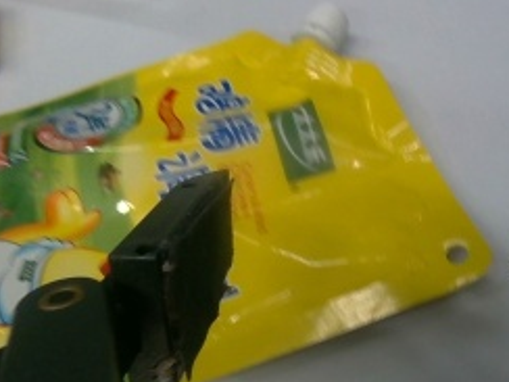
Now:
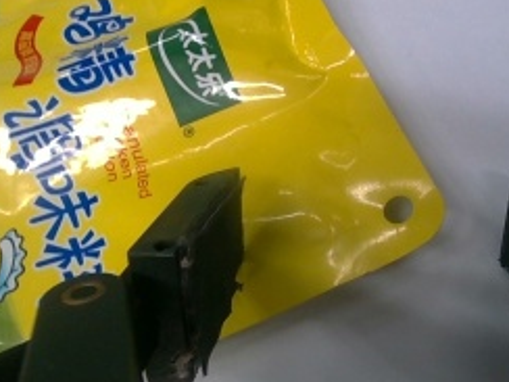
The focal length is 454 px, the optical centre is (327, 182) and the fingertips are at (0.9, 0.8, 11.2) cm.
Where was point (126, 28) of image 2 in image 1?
[246, 106]
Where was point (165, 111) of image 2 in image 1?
[279, 172]
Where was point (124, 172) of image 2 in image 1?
[245, 213]
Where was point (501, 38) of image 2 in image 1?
out of view
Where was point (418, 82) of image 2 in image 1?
[464, 170]
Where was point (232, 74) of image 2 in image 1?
[330, 149]
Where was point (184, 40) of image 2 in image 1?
[297, 121]
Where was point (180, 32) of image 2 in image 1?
[294, 115]
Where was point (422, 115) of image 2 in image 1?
[468, 195]
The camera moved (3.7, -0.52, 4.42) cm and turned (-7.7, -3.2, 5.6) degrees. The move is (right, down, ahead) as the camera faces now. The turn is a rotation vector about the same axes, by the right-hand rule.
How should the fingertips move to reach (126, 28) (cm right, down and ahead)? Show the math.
Same point in image 1: (246, 106)
Lens distortion: small
With the camera's turn undone = (246, 106) rotated by (7.7, 3.2, -5.6) degrees = (260, 50)
Parallax in x = 260 - 126 = 134 px
Pixels from centre = 260 - 327 = -67 px
Depth = (focal length * move right - pixels from centre * move ahead) / parallax = (454 * 3.7 - (-67) * 4.42) / 134 = (1679.8 - (-296.14)) / 134 = 1975.94 / 134 = 14.7 cm
Right of the camera = (x - centre x) * depth / focal length = (126 - 327) * 14.7 / 454 = -6.5 cm
Down from the camera = (y - centre y) * depth / focal length = (28 - 182) * 14.7 / 454 = -5.0 cm
Offset = (right, down, depth) - fingertips = (-6.5, -5.0, 14.7) - (0.9, 0.8, 11.2) = (-7.4, -5.8, 3.5) cm
Is that point where the fingertips would close? no
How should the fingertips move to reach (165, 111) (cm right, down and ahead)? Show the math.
Same point in image 1: (279, 172)
Lens distortion: small
With the camera's turn undone = (279, 172) rotated by (7.7, 3.2, -5.6) degrees = (300, 114)
Parallax in x = 300 - 165 = 135 px
Pixels from centre = 300 - 327 = -27 px
Depth = (focal length * move right - pixels from centre * move ahead) / parallax = (454 * 3.7 - (-27) * 4.42) / 135 = (1679.8 - (-119.34)) / 135 = 1799.14 / 135 = 13.3 cm
Right of the camera = (x - centre x) * depth / focal length = (165 - 327) * 13.3 / 454 = -4.7 cm
Down from the camera = (y - centre y) * depth / focal length = (111 - 182) * 13.3 / 454 = -2.1 cm
Offset = (right, down, depth) - fingertips = (-4.7, -2.1, 13.3) - (0.9, 0.8, 11.2) = (-5.6, -2.9, 2.1) cm
Is that point where the fingertips would close? no
